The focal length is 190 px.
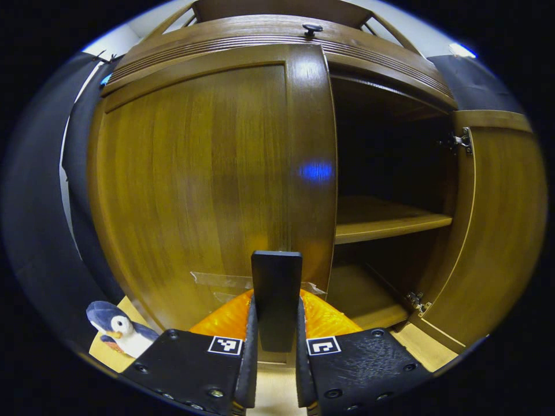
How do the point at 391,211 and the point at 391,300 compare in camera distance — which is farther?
the point at 391,300

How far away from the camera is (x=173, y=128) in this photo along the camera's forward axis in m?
0.116

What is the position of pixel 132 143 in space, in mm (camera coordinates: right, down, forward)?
(-130, -66, 117)

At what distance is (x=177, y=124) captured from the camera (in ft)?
0.378

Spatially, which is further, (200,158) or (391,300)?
(391,300)

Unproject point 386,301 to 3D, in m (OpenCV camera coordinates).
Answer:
(0.271, 0.268, 0.347)

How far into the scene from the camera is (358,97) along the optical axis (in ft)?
0.640

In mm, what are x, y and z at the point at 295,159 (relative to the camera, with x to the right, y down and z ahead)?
(13, -39, 124)

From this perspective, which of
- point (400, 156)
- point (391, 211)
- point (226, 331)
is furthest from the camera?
point (400, 156)

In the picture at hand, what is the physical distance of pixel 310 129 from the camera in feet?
0.390

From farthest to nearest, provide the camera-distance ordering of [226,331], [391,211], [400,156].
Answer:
[400,156]
[391,211]
[226,331]

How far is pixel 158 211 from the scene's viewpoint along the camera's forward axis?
0.134 meters

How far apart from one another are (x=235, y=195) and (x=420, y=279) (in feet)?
1.278

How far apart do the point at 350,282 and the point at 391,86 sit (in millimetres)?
525

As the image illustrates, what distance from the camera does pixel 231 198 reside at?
131 millimetres

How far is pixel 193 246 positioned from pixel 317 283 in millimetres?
114

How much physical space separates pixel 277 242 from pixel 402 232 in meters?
0.176

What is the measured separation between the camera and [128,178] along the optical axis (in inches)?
4.94

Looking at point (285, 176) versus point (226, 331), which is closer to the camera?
point (226, 331)

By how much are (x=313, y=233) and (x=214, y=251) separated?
82mm

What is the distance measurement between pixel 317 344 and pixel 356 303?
40.0 cm

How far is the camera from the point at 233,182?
0.129m

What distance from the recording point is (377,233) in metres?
0.198
